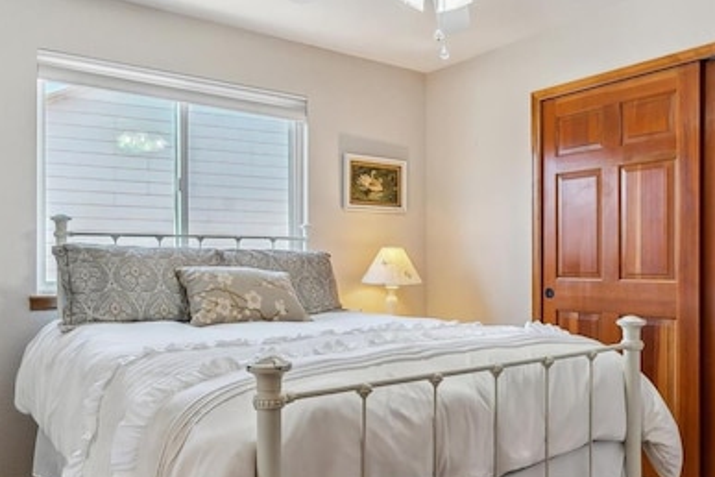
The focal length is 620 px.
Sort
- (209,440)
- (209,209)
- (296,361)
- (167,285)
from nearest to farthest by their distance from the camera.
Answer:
1. (209,440)
2. (296,361)
3. (167,285)
4. (209,209)

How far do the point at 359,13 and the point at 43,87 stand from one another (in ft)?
5.31

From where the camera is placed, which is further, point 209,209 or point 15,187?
point 209,209

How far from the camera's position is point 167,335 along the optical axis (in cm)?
225

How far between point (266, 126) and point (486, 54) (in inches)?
56.7

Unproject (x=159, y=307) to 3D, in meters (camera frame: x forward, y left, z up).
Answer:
(2.69, 0.85, -0.30)

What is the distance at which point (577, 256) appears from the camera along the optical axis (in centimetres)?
340

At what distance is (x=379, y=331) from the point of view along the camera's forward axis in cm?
218

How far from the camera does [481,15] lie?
338 centimetres

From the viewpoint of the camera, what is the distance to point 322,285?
327 cm

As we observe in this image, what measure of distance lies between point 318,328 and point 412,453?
3.60 feet

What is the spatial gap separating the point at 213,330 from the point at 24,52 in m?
1.64

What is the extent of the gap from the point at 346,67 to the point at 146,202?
1548mm

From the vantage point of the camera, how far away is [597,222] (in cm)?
330

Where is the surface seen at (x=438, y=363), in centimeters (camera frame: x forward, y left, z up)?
(164, -22, -33)

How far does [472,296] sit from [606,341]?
3.16 feet

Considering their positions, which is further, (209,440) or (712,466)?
(712,466)

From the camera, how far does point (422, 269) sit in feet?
14.3

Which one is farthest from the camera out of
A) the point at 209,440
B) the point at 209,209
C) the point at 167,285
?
the point at 209,209

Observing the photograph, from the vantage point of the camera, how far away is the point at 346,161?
13.1ft

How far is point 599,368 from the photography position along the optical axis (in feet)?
6.20

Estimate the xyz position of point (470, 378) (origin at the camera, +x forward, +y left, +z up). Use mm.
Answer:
(1588, -291, -361)

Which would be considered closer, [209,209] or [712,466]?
[712,466]
